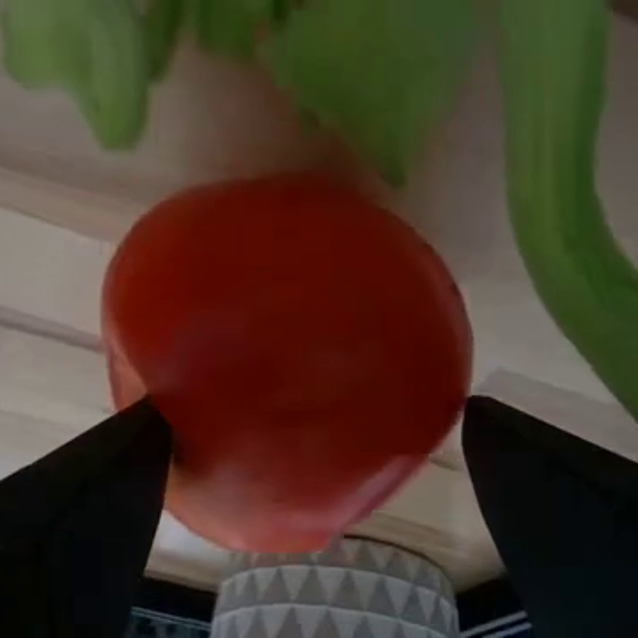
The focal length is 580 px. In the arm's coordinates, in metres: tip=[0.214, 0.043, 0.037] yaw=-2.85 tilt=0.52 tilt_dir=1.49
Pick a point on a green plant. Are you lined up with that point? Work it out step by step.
Green plant: pixel (365, 55)
Going straight down, the gripper lands at: (329, 424)
Gap right in the image ~ -0.002 m
Gap up in the image ~ 0.053 m
Image right, in the arm's axes = (cos(yaw), sin(yaw)) = (cos(-2.85), sin(-2.85)) = (-0.958, -0.287)
Image up, in the arm's axes = (-sin(yaw), cos(yaw)) = (0.287, -0.958)
Move = gap right * image right + gap up * image up = -0.002 * (-0.958, -0.287) + 0.053 * (0.287, -0.958) = (0.017, -0.050) m
New position = tip + move = (0.214, 0.043) + (0.017, -0.050) = (0.231, -0.007) m
Distance to move = sqrt(0.017**2 + (-0.050)**2) = 0.053 m
Lined up (within 0.02 m)? 0.053 >= 0.02, so no
